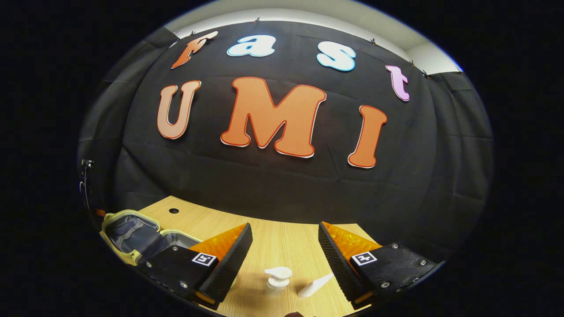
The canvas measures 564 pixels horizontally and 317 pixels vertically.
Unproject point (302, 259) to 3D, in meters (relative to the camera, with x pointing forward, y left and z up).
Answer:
(0.378, -0.063, -0.383)

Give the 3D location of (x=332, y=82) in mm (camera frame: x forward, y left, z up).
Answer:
(462, -197, 362)

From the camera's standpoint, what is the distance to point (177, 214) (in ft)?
1.488

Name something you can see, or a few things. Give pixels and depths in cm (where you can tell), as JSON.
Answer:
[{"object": "table", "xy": [282, 237], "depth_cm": 50.0}, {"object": "white tube", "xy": [315, 285]}, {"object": "open suitcase", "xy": [128, 231]}]

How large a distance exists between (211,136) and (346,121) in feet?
1.746

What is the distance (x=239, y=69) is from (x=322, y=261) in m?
0.896

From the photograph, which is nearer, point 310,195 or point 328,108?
point 328,108

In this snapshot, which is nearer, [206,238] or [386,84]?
[206,238]

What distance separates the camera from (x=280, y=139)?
49.9 centimetres

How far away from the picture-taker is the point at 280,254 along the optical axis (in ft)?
1.314

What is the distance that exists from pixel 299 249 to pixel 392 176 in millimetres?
573

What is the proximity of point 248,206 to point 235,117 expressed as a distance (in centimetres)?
42.0

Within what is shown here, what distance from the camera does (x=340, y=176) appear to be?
0.544m

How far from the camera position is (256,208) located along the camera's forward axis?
0.585 m

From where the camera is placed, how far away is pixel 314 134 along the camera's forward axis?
50.0 centimetres

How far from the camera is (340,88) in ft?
1.531

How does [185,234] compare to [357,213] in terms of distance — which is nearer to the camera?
[185,234]

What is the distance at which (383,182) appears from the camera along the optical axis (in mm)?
557
